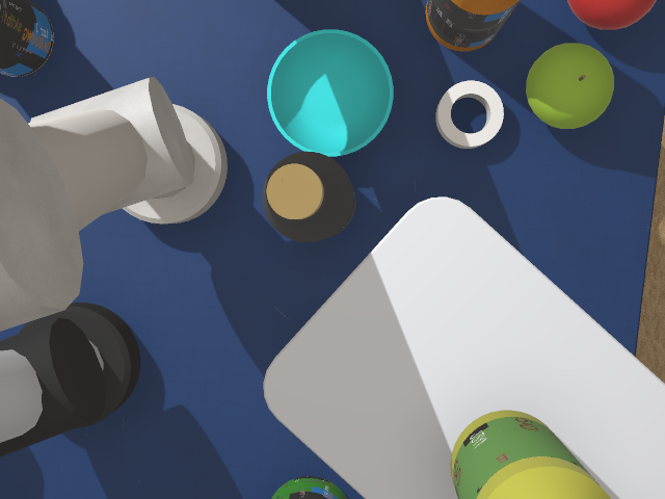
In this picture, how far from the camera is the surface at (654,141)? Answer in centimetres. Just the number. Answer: 62.9
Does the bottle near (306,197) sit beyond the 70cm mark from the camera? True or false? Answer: False
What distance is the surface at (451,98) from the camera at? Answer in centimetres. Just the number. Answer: 61.6
